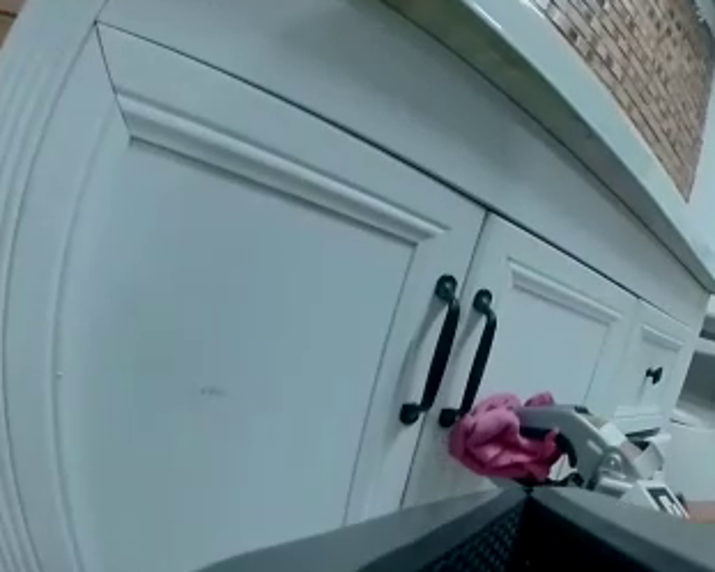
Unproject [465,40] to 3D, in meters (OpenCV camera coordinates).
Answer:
(0.060, -0.174, 0.211)

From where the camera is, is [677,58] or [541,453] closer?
[541,453]

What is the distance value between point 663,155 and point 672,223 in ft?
3.887

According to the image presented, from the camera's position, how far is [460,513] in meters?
0.080

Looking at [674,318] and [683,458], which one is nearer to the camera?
[674,318]

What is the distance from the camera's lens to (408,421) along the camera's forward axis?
0.269 metres

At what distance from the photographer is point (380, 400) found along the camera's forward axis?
26.6 centimetres

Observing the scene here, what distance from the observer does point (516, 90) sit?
23.6cm

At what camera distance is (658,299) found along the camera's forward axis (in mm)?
379

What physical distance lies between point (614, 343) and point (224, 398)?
42.7 cm

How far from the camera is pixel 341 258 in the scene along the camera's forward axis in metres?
0.241

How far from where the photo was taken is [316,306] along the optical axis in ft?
0.794

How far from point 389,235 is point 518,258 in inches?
4.74

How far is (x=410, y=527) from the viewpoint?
0.077 meters

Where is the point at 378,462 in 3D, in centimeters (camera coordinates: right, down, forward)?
(0.9, 14.4, 27.4)

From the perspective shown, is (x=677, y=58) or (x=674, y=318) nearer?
(x=674, y=318)

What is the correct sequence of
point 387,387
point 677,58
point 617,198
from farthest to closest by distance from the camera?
1. point 677,58
2. point 617,198
3. point 387,387

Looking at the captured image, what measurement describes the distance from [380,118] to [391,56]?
44mm

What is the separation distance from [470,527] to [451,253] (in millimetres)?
213

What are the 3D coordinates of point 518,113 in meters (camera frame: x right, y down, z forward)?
(0.122, -0.149, 0.253)

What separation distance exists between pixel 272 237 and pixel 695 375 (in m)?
1.615

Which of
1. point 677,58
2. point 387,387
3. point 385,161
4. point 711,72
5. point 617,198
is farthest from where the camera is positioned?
point 711,72

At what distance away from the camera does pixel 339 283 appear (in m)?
0.243
